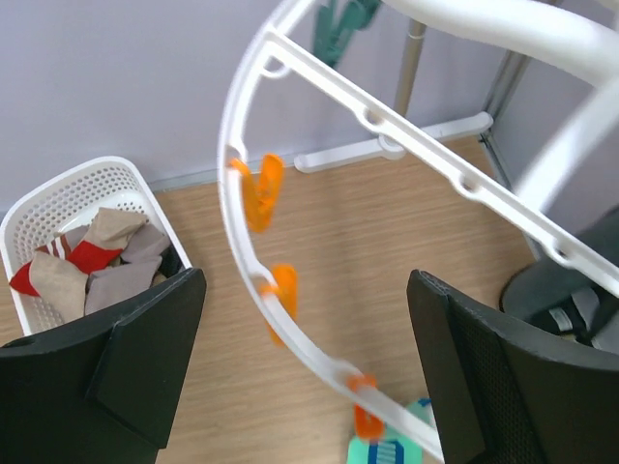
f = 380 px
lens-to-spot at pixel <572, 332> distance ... 543 mm.
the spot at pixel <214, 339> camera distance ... 582 mm.
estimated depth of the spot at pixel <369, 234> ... 638 mm.
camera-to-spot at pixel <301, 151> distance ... 730 mm.
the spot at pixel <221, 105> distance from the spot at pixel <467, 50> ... 398 mm.
